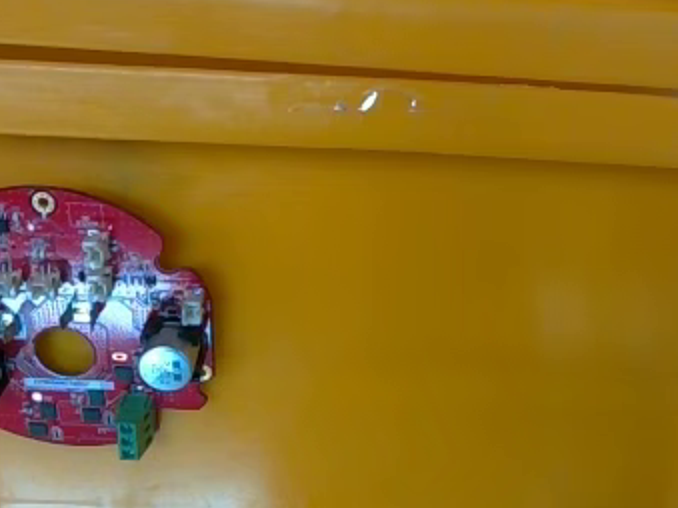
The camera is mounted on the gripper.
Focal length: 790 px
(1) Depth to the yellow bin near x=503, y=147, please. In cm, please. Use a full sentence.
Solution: The camera is separated from the yellow bin near x=503, y=147 by 16.7 centimeters.
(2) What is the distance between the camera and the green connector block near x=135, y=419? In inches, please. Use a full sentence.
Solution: Measured from the camera, the green connector block near x=135, y=419 is 9.5 inches away.
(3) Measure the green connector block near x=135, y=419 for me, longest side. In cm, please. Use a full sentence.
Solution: The longest visible dimension of the green connector block near x=135, y=419 is 2.0 centimeters.
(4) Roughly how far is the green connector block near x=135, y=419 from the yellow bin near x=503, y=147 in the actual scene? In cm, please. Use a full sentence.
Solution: distance from the green connector block near x=135, y=419 to the yellow bin near x=503, y=147 is roughly 14.2 centimeters
